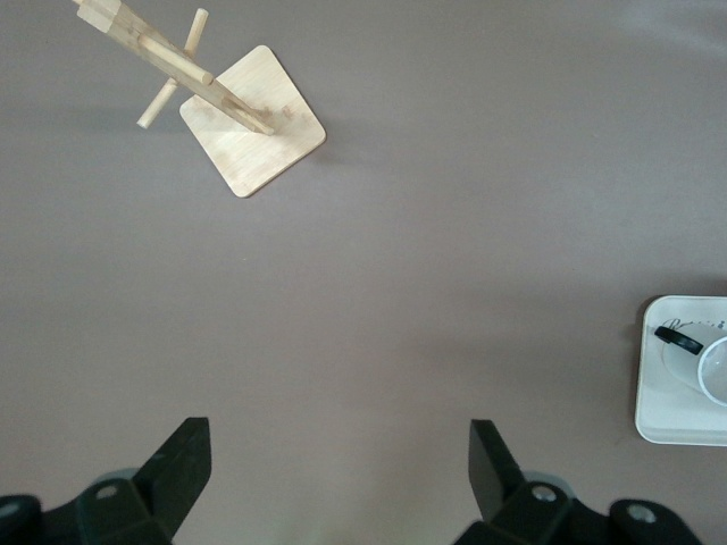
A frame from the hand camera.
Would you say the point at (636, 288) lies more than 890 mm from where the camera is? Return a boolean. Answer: false
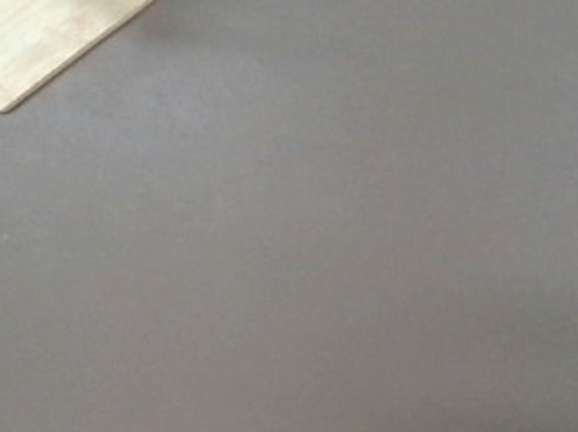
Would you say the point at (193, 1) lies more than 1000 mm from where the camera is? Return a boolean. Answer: false
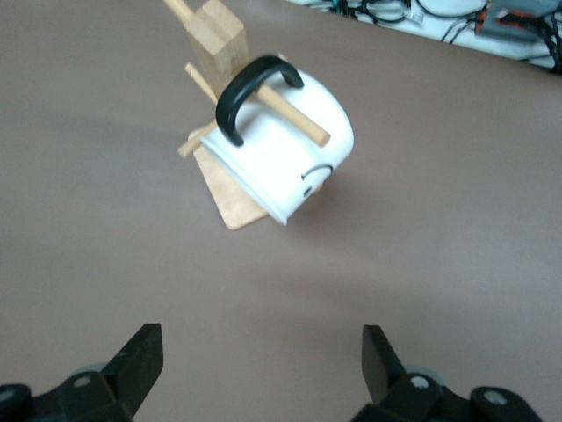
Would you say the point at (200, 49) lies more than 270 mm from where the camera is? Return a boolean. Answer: false
